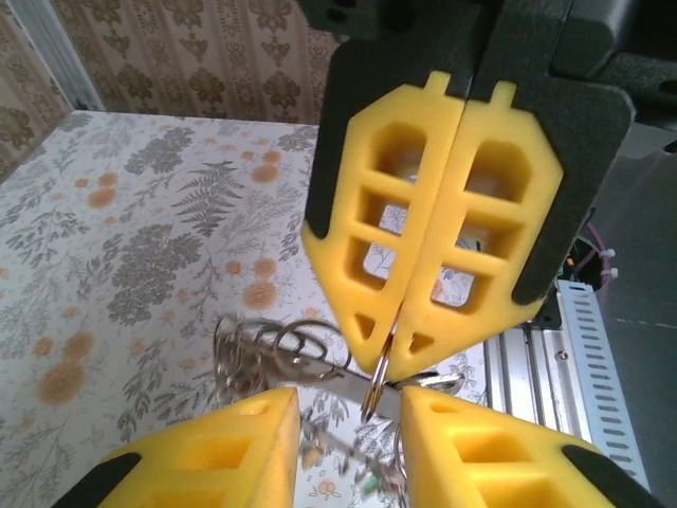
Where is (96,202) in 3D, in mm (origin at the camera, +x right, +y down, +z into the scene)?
(-356, -75, 593)

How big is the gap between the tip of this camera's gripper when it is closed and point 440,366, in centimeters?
35.8

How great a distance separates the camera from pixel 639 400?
1.310 feet

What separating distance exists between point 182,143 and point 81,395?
41.9cm

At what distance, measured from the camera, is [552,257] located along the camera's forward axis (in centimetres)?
7.5

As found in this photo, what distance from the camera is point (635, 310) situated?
1.515 ft

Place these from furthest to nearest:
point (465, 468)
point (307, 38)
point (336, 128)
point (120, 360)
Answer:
point (307, 38) → point (120, 360) → point (336, 128) → point (465, 468)

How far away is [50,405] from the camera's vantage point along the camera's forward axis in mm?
409

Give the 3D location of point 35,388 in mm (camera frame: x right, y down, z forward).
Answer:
(-316, 138, 420)

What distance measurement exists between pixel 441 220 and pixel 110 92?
908mm

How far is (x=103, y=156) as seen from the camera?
2.168ft

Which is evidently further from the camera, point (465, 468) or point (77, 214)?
point (77, 214)

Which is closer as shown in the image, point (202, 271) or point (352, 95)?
point (352, 95)

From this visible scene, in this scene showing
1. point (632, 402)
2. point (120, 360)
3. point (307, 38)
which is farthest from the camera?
point (307, 38)

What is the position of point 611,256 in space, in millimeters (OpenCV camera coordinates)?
(327, 2, 496)

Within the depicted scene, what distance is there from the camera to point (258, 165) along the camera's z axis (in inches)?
25.05

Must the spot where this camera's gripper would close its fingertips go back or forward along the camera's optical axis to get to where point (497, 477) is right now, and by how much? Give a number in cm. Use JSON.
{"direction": "back", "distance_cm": 3.6}

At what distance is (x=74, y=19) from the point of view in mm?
688

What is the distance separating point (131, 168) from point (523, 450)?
0.697 m

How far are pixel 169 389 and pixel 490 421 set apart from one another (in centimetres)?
41.3

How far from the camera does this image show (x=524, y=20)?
0.212 feet

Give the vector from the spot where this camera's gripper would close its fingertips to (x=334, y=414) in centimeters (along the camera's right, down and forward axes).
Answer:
(-0.9, 12.0, 30.4)

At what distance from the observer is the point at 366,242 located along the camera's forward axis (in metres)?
0.096

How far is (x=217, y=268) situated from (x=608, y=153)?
1.603 ft

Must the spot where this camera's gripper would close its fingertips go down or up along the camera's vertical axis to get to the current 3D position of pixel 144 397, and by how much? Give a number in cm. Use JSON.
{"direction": "down", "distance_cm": 10.9}

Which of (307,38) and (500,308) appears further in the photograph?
(307,38)

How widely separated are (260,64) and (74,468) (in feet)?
2.037
